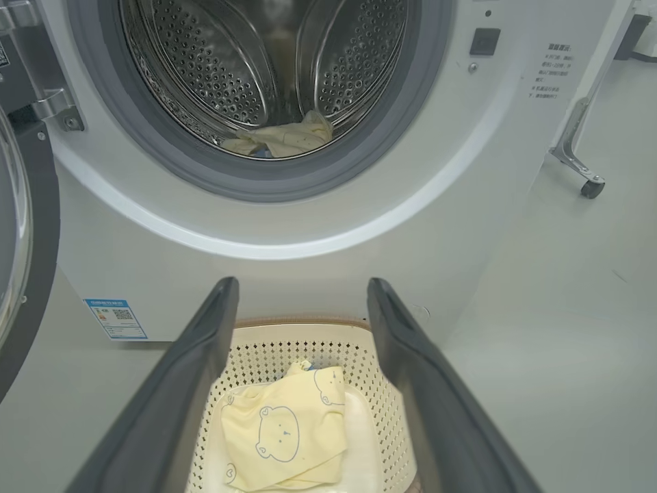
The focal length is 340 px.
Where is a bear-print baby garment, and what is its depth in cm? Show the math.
Location: (283, 426)
Edge pixels: (223, 431), (343, 422)
Apparent size = sqrt((343 - 223)**2 + (431 - 422)**2) = 120 px
Physical size ~ 17.5 cm
Distance = focal length * physical size / apparent size = 340 * 17.5 / 120 = 49.6 cm
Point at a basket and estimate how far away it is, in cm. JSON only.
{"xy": [267, 346], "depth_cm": 50.2}
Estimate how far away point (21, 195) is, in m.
0.203
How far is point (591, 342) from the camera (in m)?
0.598
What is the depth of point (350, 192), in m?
0.399
